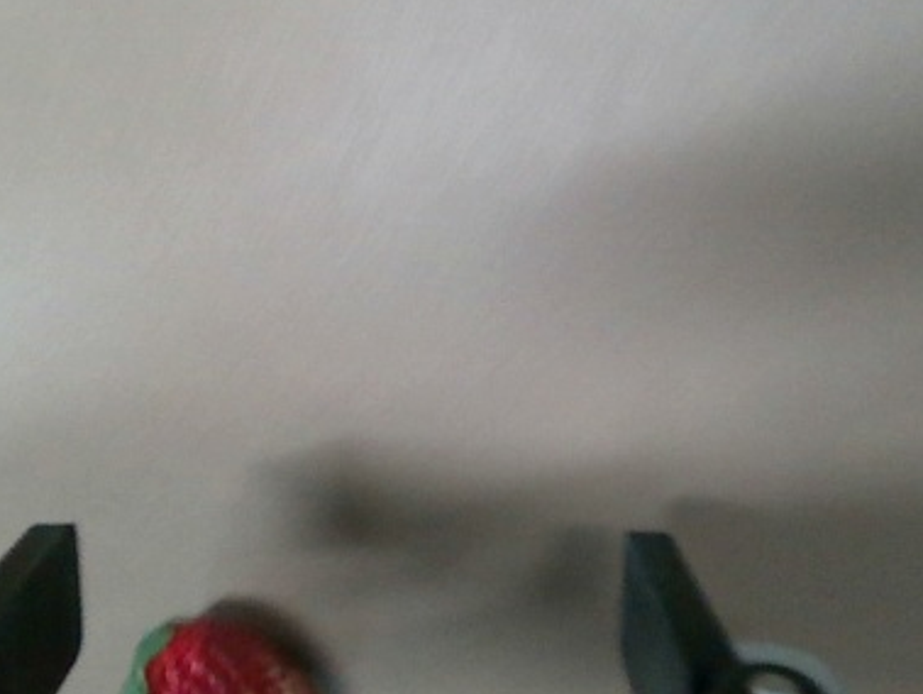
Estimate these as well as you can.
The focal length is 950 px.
(1) How far must the fingertips go to be at the red strawberry? Use mm.
Solution: 59 mm
